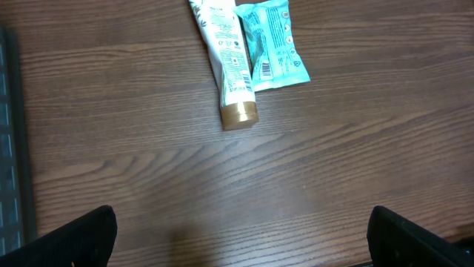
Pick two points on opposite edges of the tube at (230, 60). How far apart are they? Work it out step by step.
Physical size ~ 4.7 cm
Edge pixels: (212, 65), (245, 57)
Apparent size = sqrt((245 - 212)**2 + (65 - 57)**2) = 34 px
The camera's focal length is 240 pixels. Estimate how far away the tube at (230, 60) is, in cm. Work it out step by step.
Distance = focal length * physical size / apparent size = 240 * 4.7 / 34 = 33.2 cm
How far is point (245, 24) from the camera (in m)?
0.34
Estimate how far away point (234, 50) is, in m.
0.32
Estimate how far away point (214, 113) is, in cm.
34.9
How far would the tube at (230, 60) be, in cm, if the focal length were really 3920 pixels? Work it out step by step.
Distance = focal length * physical size / apparent size = 3920 * 4.7 / 34 = 541.9 cm
